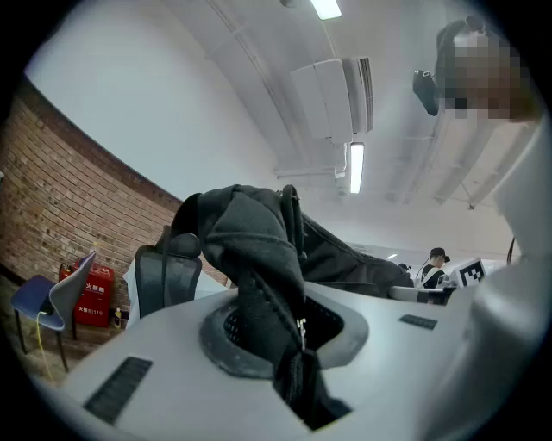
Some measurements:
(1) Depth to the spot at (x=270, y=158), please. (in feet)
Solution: 7ft
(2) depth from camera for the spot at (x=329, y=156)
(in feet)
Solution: 7ft
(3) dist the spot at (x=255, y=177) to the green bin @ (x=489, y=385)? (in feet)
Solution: Not found
